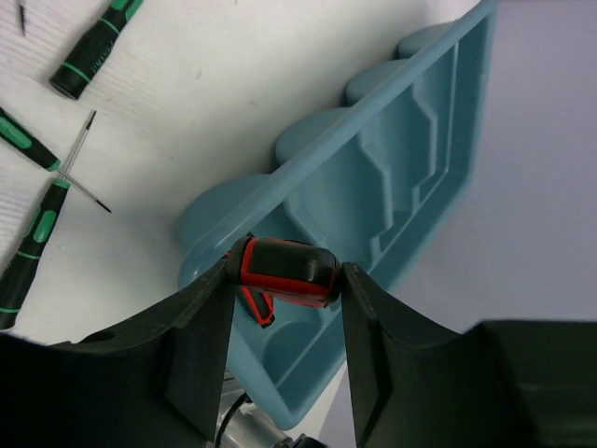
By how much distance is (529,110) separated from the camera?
61.5 centimetres

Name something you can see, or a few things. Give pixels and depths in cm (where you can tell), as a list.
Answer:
- tray (392,177)
- cutter (284,271): 13.2 cm

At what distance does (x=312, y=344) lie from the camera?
18.10 inches

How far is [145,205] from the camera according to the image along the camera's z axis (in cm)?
28.1

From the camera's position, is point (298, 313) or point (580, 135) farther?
point (580, 135)

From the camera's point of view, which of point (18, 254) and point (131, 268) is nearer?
point (18, 254)

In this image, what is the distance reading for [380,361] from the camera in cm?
7.2

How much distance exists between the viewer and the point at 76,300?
10.37 inches

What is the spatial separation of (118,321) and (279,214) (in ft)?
0.540

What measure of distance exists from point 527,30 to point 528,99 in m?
0.131

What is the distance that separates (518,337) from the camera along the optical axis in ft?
0.111

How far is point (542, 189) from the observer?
0.585 m

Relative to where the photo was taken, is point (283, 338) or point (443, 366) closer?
point (443, 366)

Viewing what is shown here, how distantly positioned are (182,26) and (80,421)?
0.272m

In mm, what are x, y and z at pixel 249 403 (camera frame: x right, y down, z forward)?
(-64, 218, 453)

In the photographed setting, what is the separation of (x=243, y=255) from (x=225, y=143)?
20.7 cm

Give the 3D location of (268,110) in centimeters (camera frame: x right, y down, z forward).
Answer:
(-3.1, -11.2, 34.5)

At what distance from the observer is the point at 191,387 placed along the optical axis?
89 mm
